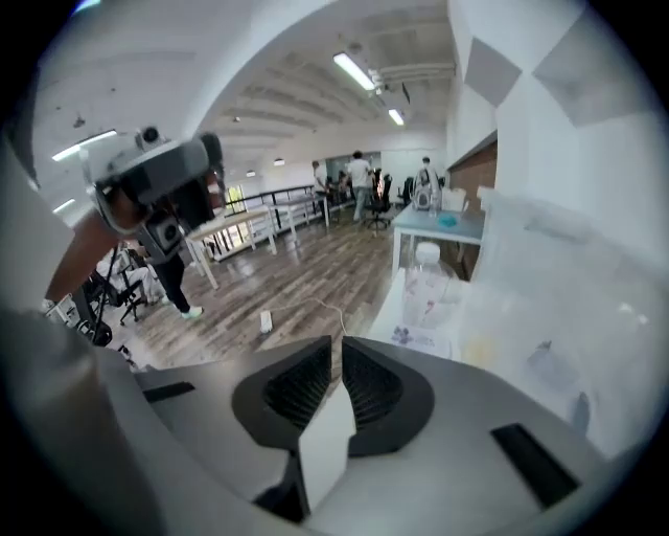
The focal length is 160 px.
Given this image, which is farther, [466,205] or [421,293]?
[466,205]

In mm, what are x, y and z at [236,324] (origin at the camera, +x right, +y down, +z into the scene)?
(-980, 588, 1365)

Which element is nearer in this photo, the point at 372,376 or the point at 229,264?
the point at 372,376

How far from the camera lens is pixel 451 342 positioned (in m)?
0.263

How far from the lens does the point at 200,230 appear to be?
5.605 feet

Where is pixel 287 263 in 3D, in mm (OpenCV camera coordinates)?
(-735, -20, 2371)

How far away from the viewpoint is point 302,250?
8.958 ft

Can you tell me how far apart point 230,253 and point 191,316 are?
1680 millimetres

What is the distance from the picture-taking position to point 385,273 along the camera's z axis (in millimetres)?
1930

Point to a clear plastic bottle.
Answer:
(423, 288)

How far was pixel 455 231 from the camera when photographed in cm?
91.2

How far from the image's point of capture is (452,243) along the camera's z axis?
243.2cm

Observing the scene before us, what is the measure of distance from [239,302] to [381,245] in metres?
2.302

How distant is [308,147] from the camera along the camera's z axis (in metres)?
5.185

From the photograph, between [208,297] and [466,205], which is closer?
[466,205]

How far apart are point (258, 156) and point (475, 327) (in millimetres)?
7793

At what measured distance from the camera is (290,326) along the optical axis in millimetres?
1342

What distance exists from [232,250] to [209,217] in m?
3.377
